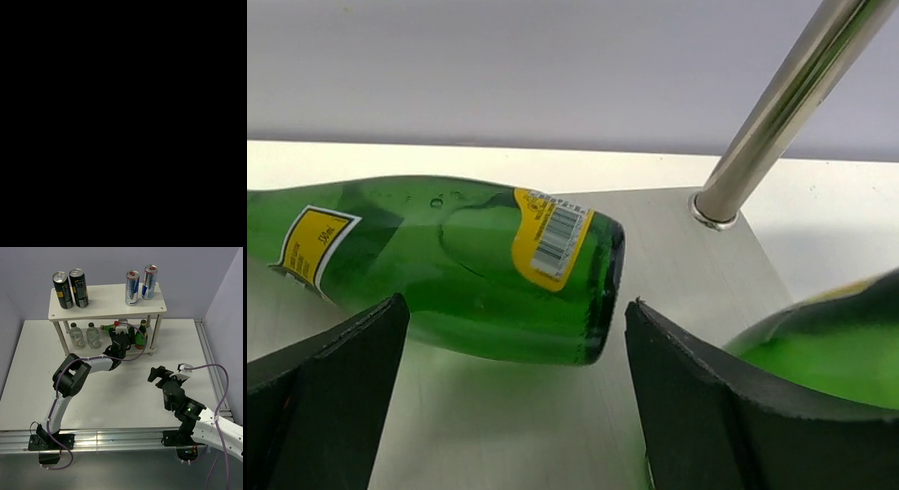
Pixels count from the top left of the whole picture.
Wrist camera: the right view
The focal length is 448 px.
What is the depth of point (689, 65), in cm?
33.1
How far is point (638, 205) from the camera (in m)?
0.259
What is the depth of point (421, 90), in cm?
31.8
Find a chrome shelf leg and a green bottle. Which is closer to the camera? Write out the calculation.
Chrome shelf leg: at (790, 106), depth ≈ 20.3 cm
Green bottle: at (444, 266), depth ≈ 14.4 cm
Compare the depths: 14.4 < 20.3
Closer to the camera: green bottle
